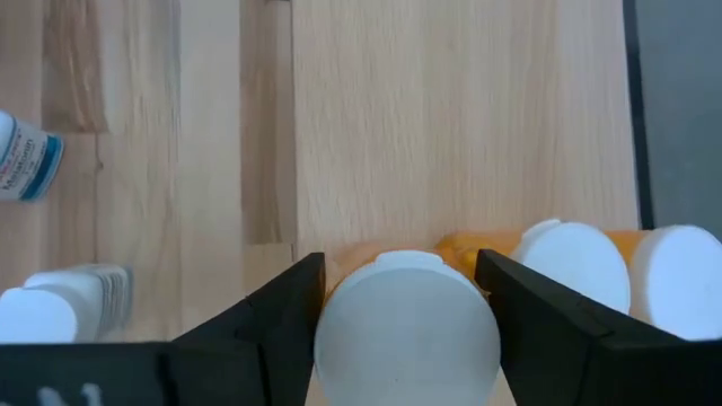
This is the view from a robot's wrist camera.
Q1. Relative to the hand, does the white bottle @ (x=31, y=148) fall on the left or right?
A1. Left.

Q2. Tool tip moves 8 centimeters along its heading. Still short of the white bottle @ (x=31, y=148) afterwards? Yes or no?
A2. Yes.

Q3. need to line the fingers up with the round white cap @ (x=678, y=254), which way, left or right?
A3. Right.

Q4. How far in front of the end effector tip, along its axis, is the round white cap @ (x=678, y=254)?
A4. 0.016 meters.

